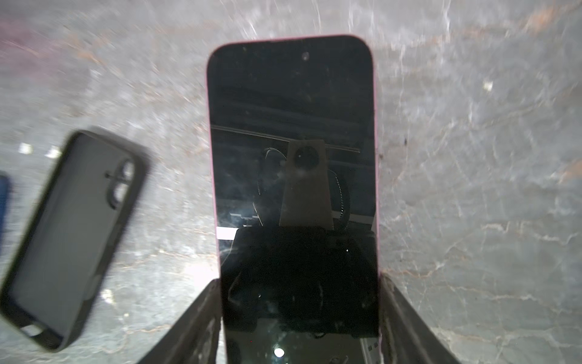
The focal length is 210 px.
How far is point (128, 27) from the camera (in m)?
0.180
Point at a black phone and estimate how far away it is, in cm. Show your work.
Position in the image: (292, 91)
Edges: (215, 204), (376, 198)
Size in the image = sqrt((376 - 215)^2 + (204 - 198)^2) = 161 px
True size: about 6.9 cm
Distance = focal length * true size / size in the image = 210 * 6.9 / 161 = 9.0 cm
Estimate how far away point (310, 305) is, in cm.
8.7
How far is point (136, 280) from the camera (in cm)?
15.8
